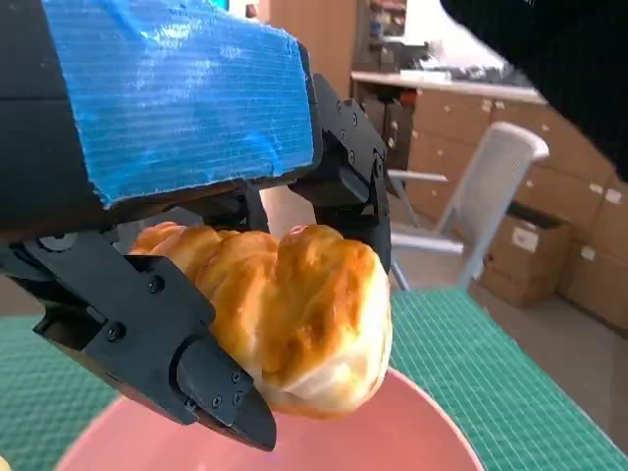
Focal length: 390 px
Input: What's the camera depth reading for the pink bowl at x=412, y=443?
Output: About 0.228 m.
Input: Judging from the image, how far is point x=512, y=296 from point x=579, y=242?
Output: About 0.358 m.
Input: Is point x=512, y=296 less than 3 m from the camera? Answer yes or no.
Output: Yes.
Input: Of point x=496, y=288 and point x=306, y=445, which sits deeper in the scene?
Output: Point x=496, y=288.
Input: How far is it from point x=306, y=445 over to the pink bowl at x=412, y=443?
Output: About 0.075 m.
